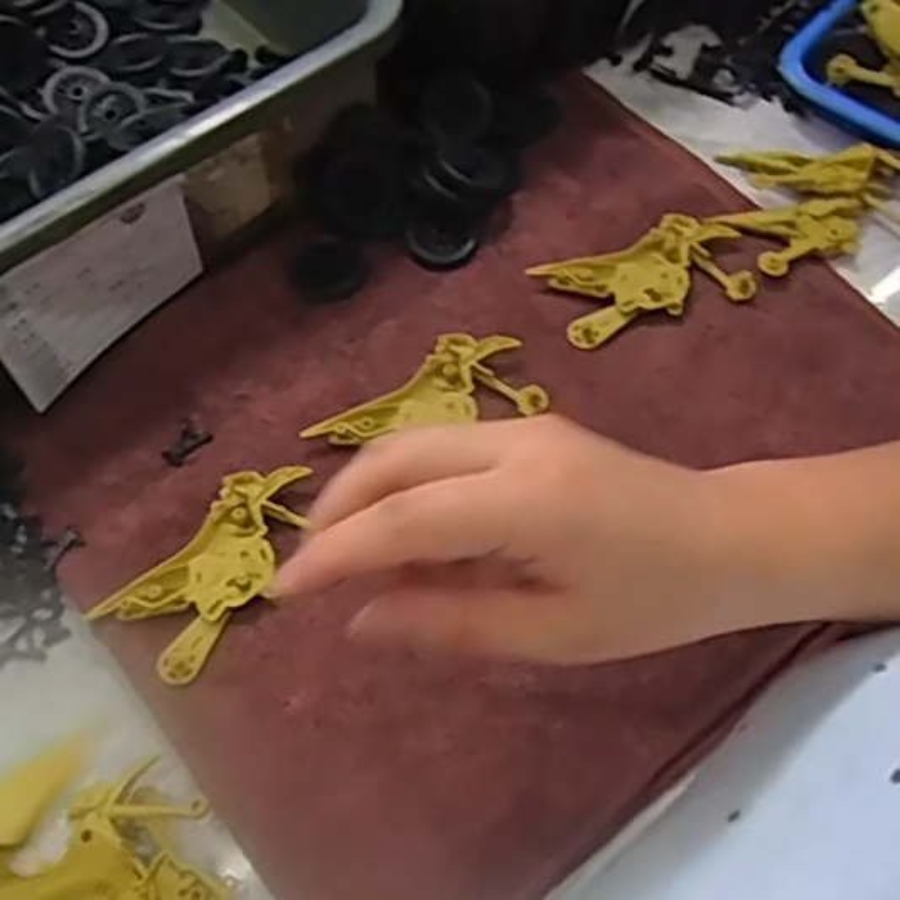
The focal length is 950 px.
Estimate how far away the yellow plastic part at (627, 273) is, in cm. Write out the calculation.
Opposite edges: (557, 290), (740, 232)
Physical size ≈ 9.7 cm
Apparent size = √((740 − 557)² + (290 − 232)²) = 192 px
Depth = focal length × physical size ÷ apparent size = 950 × 9.7 ÷ 192 = 48.0 cm
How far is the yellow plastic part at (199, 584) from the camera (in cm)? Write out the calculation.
Opposite edges: (85, 618), (311, 470)
Physical size ≈ 11.5 cm
Apparent size = √((311 − 85)² + (618 − 470)²) = 270 px
Depth = focal length × physical size ÷ apparent size = 950 × 11.5 ÷ 270 = 40.5 cm
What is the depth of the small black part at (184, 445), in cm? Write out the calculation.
Opposite edges: (200, 425), (167, 463)
Physical size ≈ 2.4 cm
Apparent size = √((200 − 167)² + (463 − 425)²) = 50 px
Depth = focal length × physical size ÷ apparent size = 950 × 2.4 ÷ 50 = 45.6 cm
